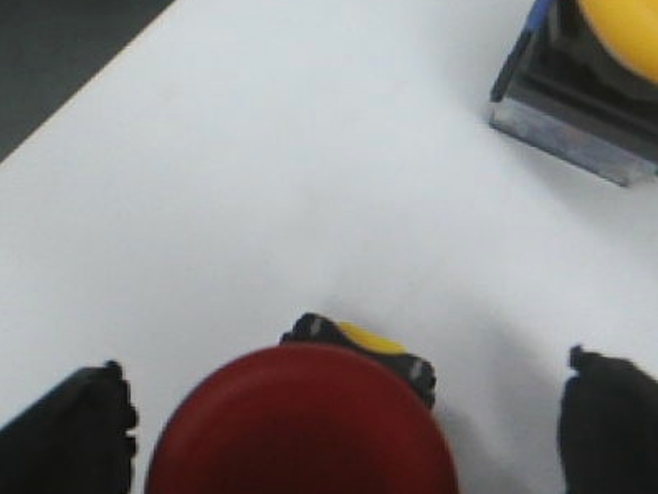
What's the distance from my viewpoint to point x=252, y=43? Approximately 7.1 inches.
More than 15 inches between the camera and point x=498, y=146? No.
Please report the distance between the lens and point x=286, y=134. Approximately 7.0 inches.
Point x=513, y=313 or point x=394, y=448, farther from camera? Point x=513, y=313.
